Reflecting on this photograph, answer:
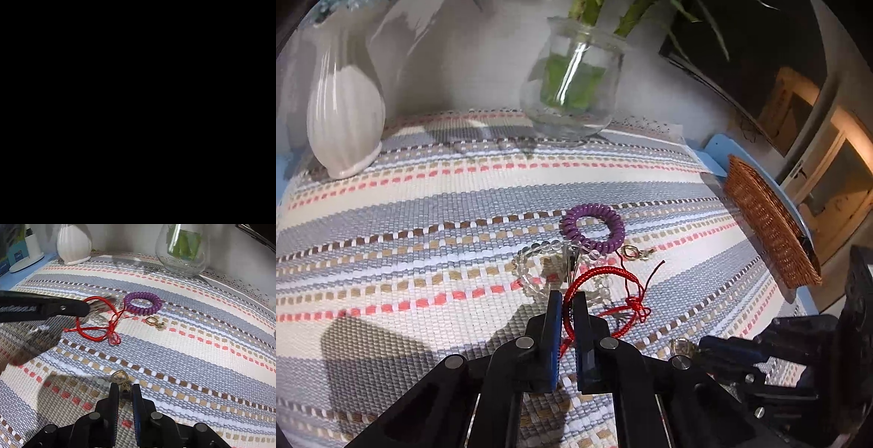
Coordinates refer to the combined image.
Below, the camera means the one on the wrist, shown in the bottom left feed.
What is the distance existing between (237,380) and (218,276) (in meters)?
0.307

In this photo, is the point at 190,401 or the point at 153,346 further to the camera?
the point at 153,346

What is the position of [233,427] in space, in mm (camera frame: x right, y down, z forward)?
(103, 90, 105)

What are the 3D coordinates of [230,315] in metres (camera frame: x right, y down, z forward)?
(0.167, -0.041, 0.224)

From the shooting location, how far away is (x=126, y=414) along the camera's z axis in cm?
11.4

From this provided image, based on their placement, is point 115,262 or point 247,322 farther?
point 115,262

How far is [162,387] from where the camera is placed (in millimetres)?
134

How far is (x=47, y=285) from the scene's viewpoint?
0.840ft

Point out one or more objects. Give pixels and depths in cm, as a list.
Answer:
- gold earring (120, 379): 13.6 cm

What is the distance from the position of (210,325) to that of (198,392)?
0.110 metres

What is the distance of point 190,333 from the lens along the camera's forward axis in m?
0.185

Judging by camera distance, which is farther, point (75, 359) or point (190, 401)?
point (75, 359)

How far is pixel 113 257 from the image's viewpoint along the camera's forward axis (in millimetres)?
356

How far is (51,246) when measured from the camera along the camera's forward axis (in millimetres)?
429

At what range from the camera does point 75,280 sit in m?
0.265

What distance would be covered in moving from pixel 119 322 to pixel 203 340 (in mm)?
113

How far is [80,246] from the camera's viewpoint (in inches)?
11.37

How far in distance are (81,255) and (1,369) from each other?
316 millimetres
